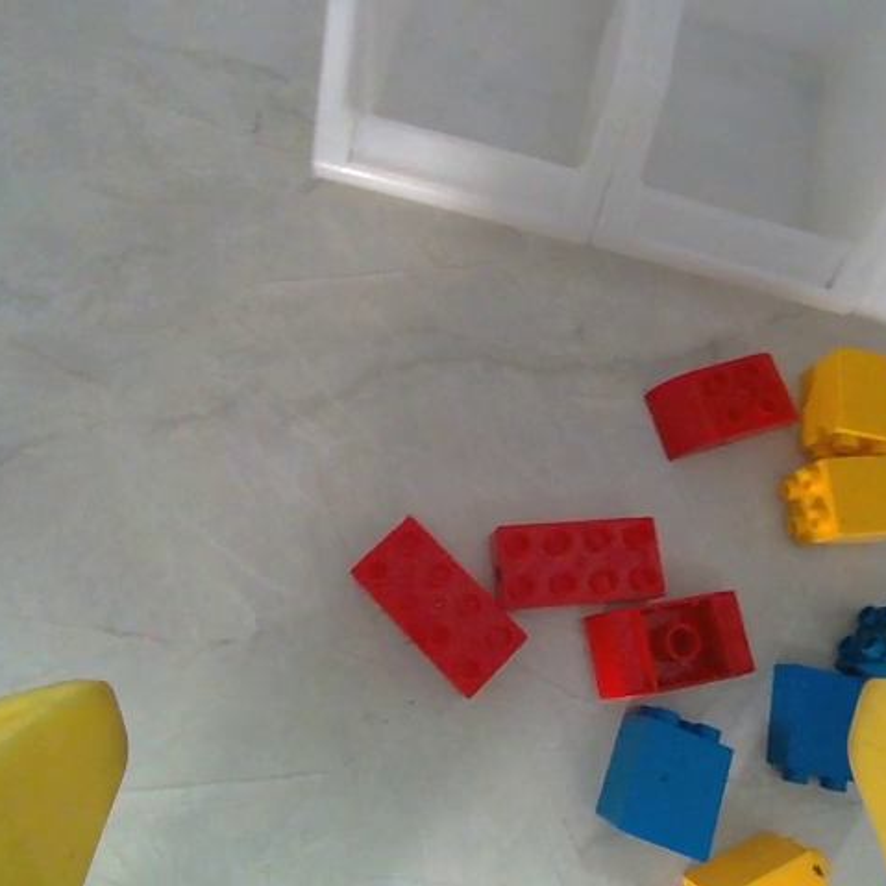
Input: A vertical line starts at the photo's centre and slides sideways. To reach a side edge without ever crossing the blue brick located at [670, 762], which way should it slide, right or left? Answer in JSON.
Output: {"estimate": "left"}
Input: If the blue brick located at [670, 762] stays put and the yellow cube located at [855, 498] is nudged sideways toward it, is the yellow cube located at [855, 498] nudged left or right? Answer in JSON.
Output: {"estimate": "left"}
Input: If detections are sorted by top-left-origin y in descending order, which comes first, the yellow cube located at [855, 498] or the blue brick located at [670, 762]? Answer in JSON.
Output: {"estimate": "the blue brick"}
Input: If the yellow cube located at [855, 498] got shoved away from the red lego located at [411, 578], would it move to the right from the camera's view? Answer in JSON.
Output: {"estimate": "yes"}
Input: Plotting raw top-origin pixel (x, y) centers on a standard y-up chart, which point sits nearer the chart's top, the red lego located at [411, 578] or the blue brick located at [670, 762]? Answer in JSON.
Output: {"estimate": "the blue brick"}
